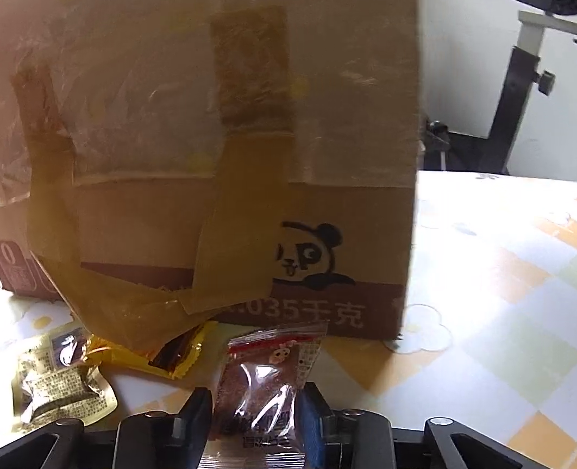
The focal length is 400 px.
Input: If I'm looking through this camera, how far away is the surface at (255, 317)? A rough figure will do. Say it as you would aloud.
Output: two hundred fifteen millimetres
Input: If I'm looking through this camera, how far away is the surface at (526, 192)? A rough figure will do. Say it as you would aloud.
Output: three hundred seventy-seven millimetres
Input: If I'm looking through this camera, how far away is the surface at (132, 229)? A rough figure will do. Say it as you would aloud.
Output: one hundred ninety-five millimetres
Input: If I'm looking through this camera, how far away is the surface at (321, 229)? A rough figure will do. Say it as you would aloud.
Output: one hundred eighty millimetres
